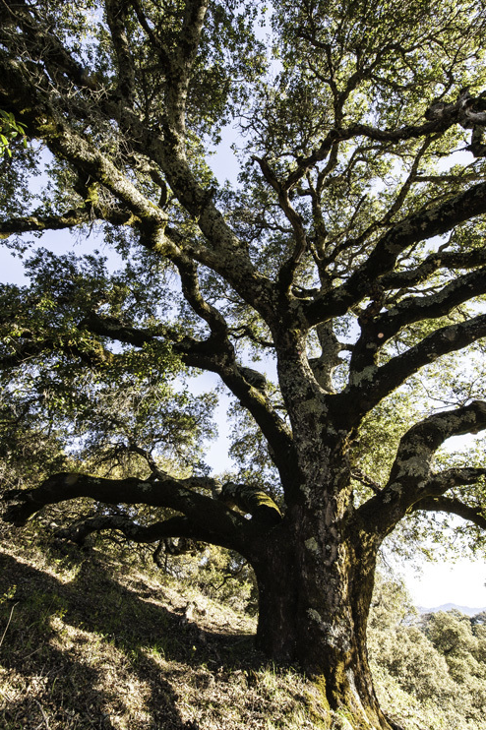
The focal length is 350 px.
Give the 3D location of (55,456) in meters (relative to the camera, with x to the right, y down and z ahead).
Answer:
(-4.39, 2.16, 8.13)

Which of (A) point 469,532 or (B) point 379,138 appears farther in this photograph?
(A) point 469,532

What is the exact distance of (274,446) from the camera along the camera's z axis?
723 cm

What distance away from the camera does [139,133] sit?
7675 mm

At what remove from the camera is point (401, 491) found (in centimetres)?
616

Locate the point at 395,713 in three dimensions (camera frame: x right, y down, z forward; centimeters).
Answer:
(257, 585, 580)

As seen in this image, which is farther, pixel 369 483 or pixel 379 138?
pixel 369 483

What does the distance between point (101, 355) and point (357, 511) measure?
19.3ft

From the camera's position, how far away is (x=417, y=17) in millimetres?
8739

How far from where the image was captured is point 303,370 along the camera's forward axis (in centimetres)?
713

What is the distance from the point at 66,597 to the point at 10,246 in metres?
8.04

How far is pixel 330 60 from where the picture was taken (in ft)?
29.6

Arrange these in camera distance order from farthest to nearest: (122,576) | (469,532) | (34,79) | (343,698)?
(122,576)
(469,532)
(34,79)
(343,698)

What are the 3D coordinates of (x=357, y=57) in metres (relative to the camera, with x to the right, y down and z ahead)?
(3.00, -8.04, 9.21)

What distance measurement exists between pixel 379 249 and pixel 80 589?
28.6ft

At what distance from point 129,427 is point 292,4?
11992 millimetres

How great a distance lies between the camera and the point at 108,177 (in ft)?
19.9

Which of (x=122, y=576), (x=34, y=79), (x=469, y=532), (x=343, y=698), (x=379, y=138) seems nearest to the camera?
(x=343, y=698)

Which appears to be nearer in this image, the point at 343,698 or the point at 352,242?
the point at 343,698

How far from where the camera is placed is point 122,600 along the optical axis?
7051 millimetres

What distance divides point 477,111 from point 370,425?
7205 millimetres

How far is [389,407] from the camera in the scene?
1053 centimetres

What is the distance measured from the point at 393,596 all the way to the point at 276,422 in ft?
38.1
